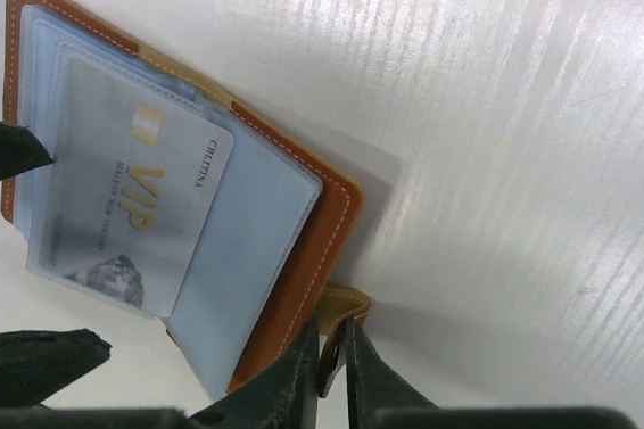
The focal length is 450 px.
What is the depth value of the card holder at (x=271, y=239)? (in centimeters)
It's 14.3 cm away.
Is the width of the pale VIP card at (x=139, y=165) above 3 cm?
Yes.
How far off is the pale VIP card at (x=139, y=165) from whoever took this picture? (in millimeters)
About 147 mm from the camera.
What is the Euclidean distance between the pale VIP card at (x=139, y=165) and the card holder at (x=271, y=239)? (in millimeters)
My estimate is 51 mm.
